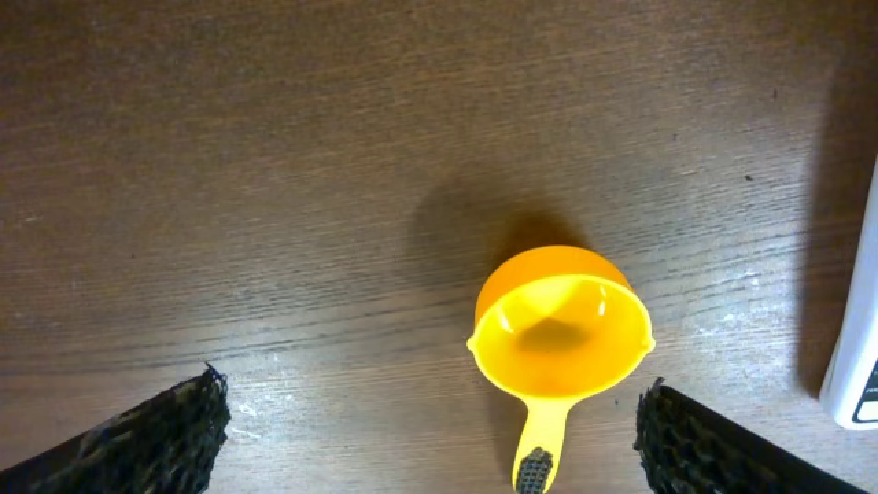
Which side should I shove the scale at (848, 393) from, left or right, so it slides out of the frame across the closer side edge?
left
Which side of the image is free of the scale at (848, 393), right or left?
left
